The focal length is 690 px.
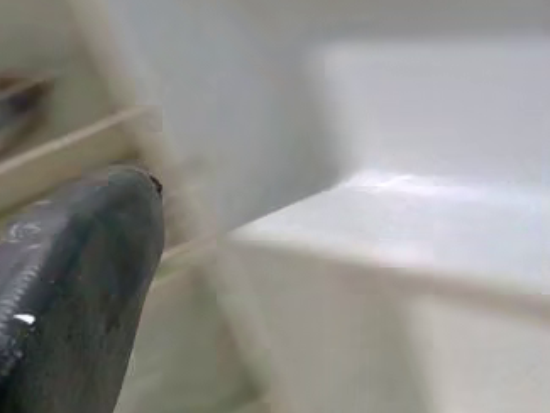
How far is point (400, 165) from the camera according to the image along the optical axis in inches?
18.09

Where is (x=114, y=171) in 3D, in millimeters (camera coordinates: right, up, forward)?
(-22, 5, 98)

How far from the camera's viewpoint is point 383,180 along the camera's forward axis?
46.7 cm

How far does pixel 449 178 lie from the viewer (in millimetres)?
435

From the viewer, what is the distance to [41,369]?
0.067 meters

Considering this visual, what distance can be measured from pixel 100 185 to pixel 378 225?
14.36 inches

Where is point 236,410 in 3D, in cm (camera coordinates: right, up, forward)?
(-4.7, -25.0, 87.2)

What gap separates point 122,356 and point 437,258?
349 mm

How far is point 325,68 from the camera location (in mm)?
443

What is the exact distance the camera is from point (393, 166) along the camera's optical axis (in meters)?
0.462

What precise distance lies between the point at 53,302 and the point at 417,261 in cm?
37.9

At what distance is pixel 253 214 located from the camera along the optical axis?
486mm

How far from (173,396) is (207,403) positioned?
0.145 ft

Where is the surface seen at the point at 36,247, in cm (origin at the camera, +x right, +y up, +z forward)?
(-2.5, -0.4, 7.3)

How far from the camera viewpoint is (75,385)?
76 millimetres

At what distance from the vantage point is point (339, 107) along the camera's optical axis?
1.503ft
